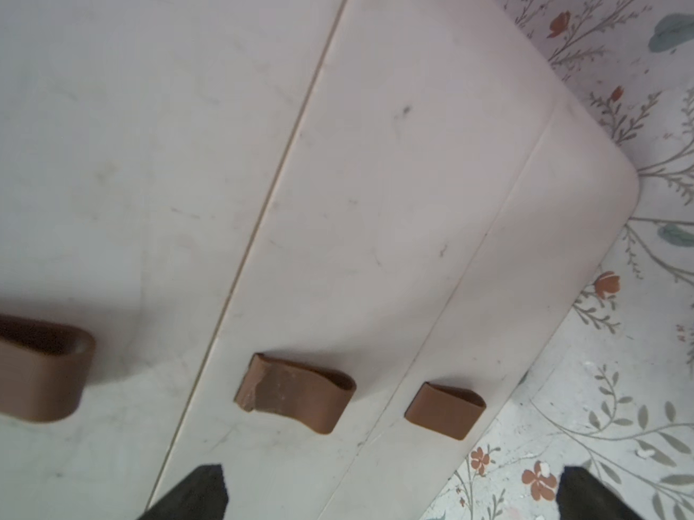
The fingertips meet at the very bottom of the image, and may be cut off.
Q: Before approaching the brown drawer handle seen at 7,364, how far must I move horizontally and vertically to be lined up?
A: Left: 89 millimeters; up: 36 millimeters.
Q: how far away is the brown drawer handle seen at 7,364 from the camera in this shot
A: 82 millimeters.
